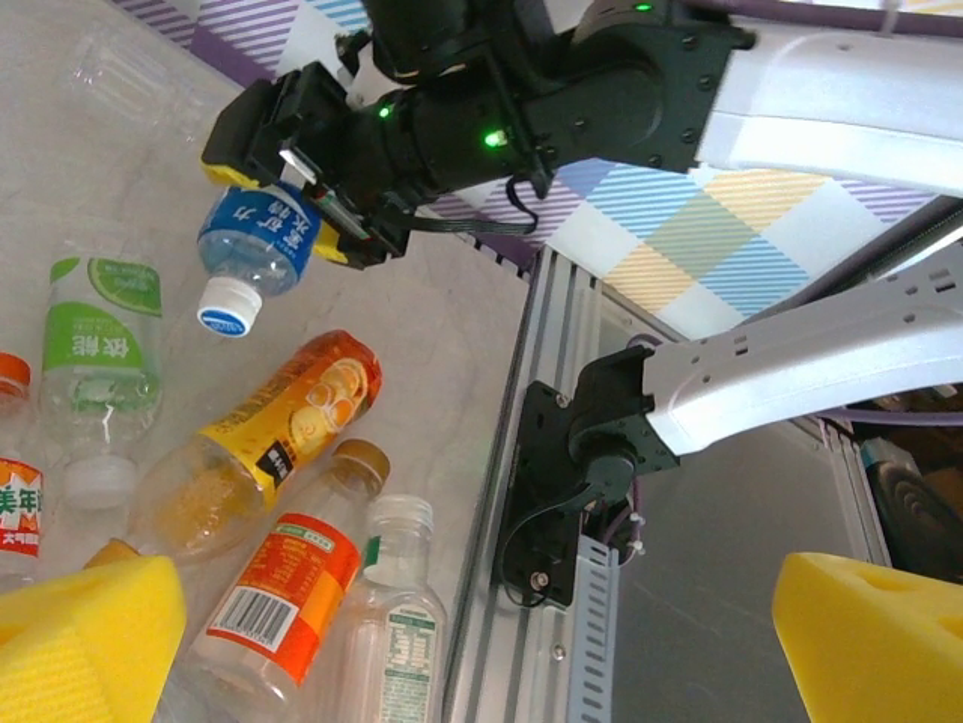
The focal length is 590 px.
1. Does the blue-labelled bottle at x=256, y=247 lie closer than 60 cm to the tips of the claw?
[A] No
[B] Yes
[B]
